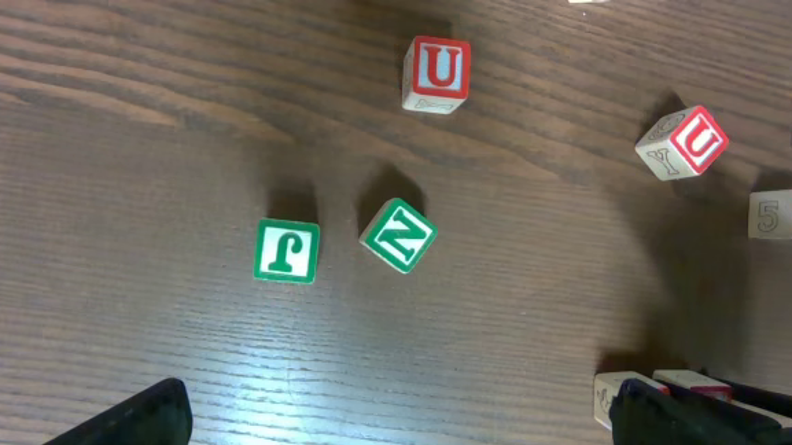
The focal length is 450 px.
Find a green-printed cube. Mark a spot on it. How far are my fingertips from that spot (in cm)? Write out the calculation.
Where the fingertips would meet: at (392, 406), depth ≈ 9.5 cm
Green-printed cube: at (398, 235), depth ≈ 22.9 cm
Ahead = object depth − fingertip depth = 22.9 − 9.5 = 13.4 cm
Right of the fingertips ≈ 0.2 cm
Down from the fingertips ≈ -4.0 cm
Total distance = √(ahead² + right² + down²) = √(13.4² + 0.2² + (-4.0)²) = 14.0 cm
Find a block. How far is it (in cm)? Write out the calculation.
Pixel: (678, 149)
Edge pixels: (661, 120), (704, 170)
Apparent size = √((704 − 661)² + (170 − 120)²) = 66 px
Actual size ≈ 4.0 cm
Distance = focal length × actual size / apparent size = 450 × 4.0 / 66 = 27.3 cm
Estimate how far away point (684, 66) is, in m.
0.29
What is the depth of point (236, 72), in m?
0.24
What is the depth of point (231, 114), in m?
0.24
